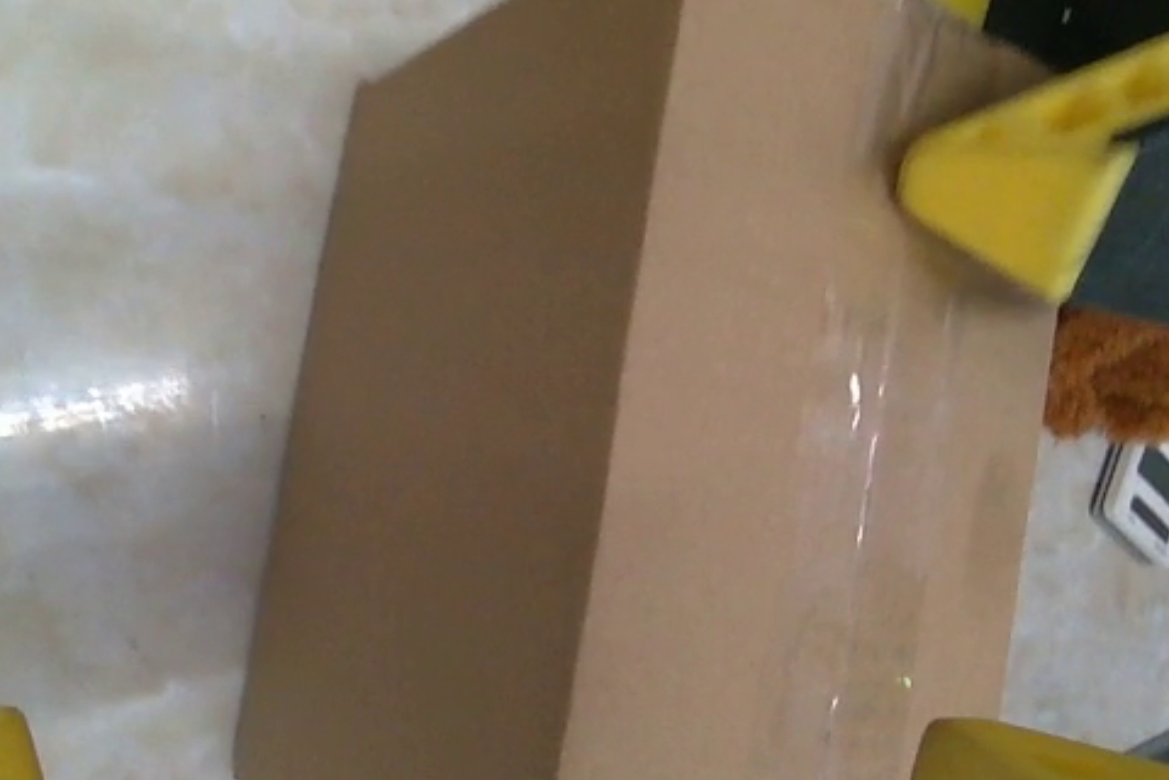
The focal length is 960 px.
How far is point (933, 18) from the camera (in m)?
0.210
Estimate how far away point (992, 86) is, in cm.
22.1
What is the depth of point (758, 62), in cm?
18.3
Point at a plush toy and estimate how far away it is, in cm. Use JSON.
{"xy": [1128, 379], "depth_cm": 46.6}
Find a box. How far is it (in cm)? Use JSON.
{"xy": [646, 544], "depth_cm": 17.4}
